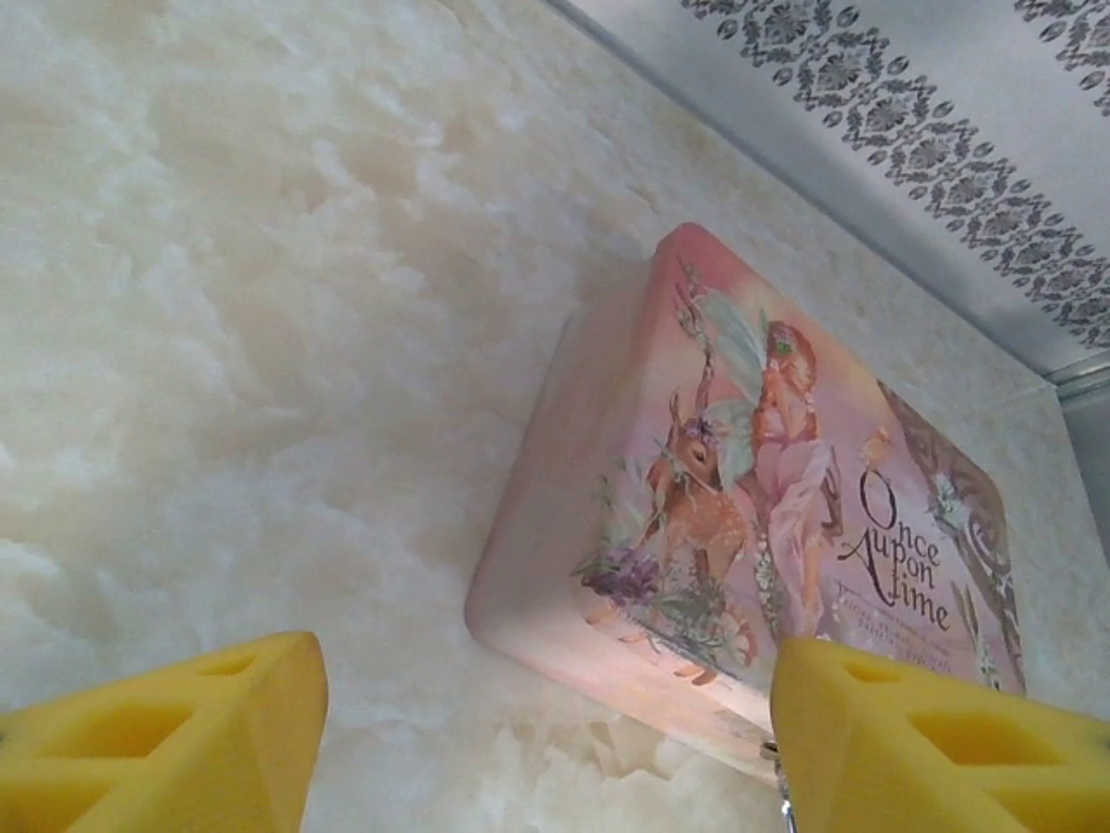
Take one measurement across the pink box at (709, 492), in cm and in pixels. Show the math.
Actual size ≈ 25.2 cm
Endpoints: (536, 407), (1020, 645)
Size in pixels = √((1020 − 536)² + (645 − 407)²) = 539 px
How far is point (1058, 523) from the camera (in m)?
0.62
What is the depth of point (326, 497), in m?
0.25
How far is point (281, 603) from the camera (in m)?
0.23
